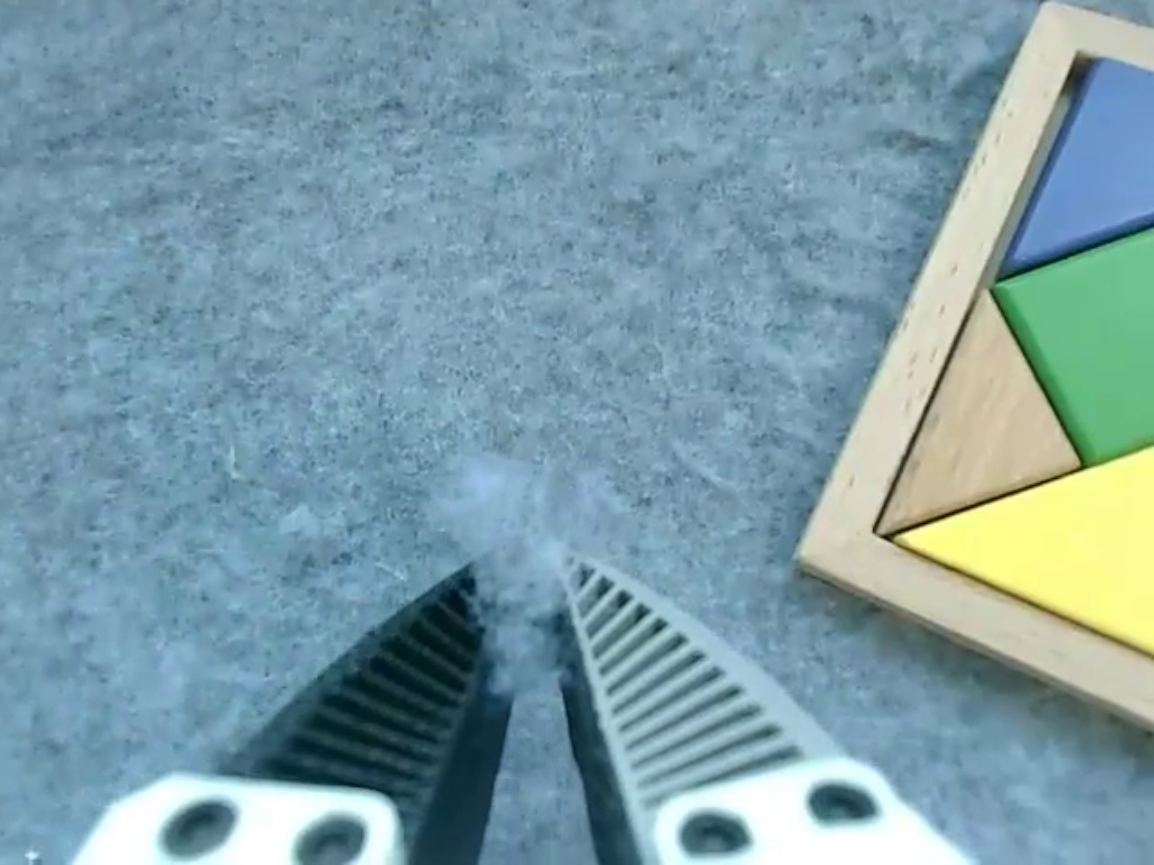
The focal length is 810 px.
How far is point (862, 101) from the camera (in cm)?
16.5
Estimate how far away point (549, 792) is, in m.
0.140
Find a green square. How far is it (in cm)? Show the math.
Pixel: (1079, 314)
Endpoints: (1072, 258), (1140, 448)
Apparent size = √((1140 − 1072)² + (448 − 258)²) = 202 px
Real size ≈ 3.4 cm
Depth = focal length × real size ÷ apparent size = 810 × 3.4 ÷ 202 = 13.6 cm
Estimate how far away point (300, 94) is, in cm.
18.3
